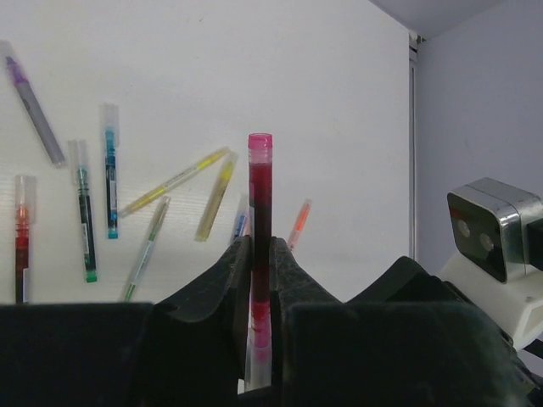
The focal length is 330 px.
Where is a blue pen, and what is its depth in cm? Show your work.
Pixel: (110, 110)
Edge pixels: (109, 103), (109, 238)
Apparent size = 238 − 103 = 135 px
Actual size ≈ 14.1 cm
Depth = focal length × actual size ÷ apparent size = 330 × 14.1 ÷ 135 = 34.5 cm
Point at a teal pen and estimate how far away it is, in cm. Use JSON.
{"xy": [140, 264], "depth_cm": 34.9}
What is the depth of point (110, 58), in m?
0.350
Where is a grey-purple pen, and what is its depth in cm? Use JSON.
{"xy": [18, 76], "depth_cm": 30.2}
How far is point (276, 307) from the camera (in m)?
0.076
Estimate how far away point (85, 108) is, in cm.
33.3
